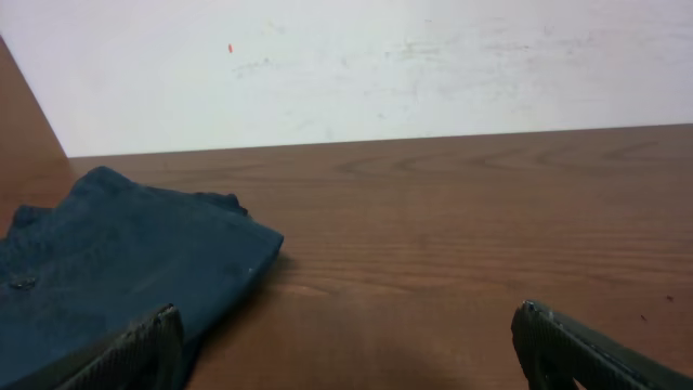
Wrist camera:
Farther one, the blue garment seen at (206, 260) or the surface at (306, 95)?
surface at (306, 95)
Are the camera and the white wall seen at (357, 65) separated by more than 30 cm? True or false?
True
Which is the more faraway one, the surface at (571, 278) or the surface at (553, 375)?
surface at (571, 278)
Could you estimate how far the surface at (51, 40) is from the camera (cm)?
54.7
Which sits further from the lens, the surface at (194, 246) or the surface at (77, 85)?
surface at (77, 85)
If I'm looking through this camera, how far away is the surface at (641, 47) (cm)?
52.7
Using depth, how far is the white wall seen at (357, 65) from the blue garment seen at (206, 260) (cm)?
40.0
